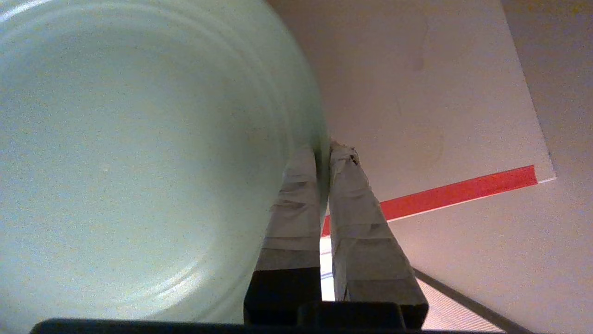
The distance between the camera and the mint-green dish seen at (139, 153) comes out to 5.7 inches.
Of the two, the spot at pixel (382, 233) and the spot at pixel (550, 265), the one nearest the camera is the spot at pixel (382, 233).
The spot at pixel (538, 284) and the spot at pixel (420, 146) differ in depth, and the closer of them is the spot at pixel (420, 146).
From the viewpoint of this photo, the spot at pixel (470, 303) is 10.0 inches away.
